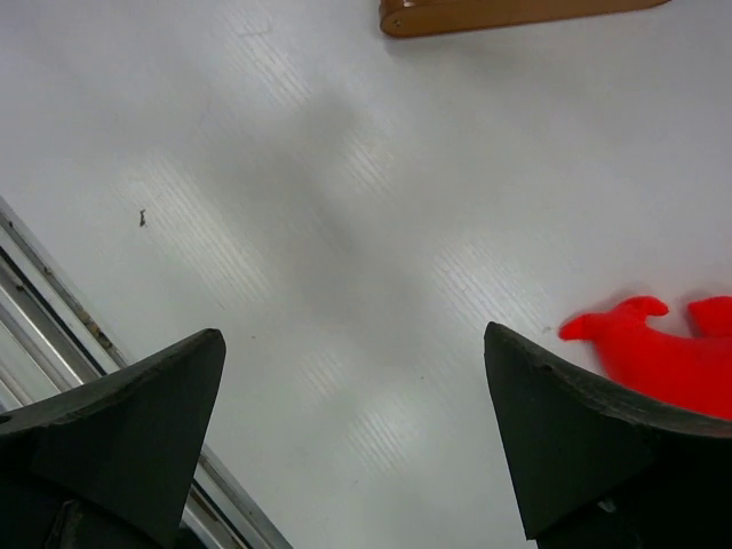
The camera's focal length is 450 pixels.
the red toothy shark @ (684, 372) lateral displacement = Right 0.19 metres
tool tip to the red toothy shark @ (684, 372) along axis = 0.04 metres
